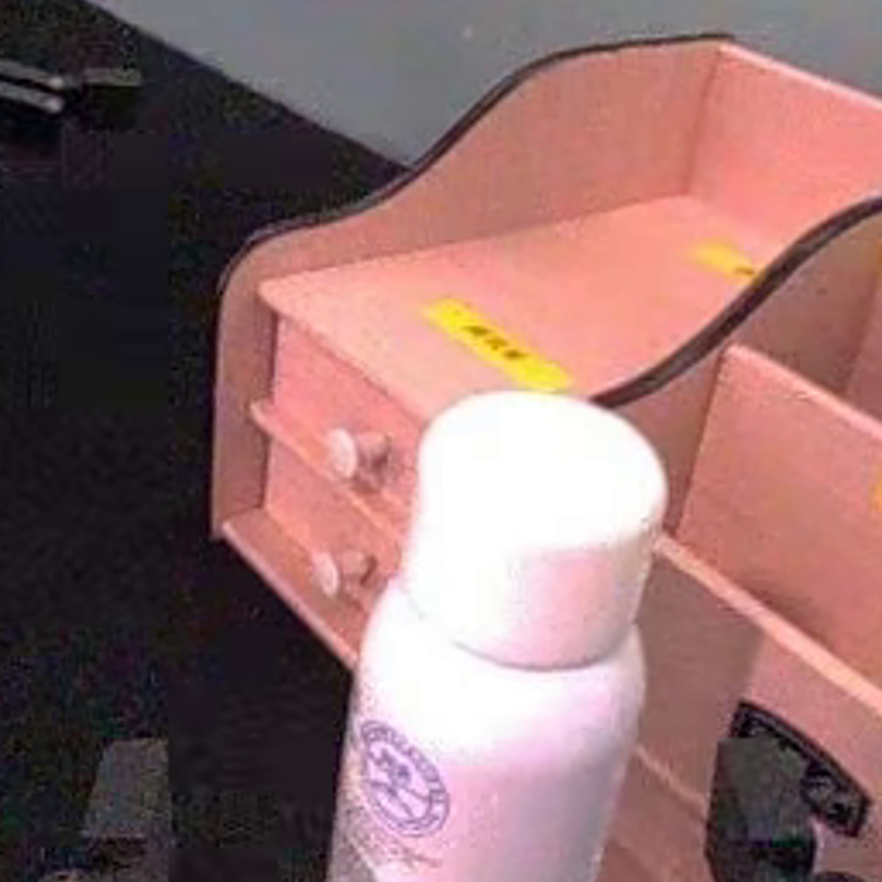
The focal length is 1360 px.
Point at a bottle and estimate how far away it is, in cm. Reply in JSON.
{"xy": [499, 698], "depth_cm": 18.7}
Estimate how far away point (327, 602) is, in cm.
36.8
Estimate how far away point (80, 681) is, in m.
0.342
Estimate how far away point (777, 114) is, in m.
0.424
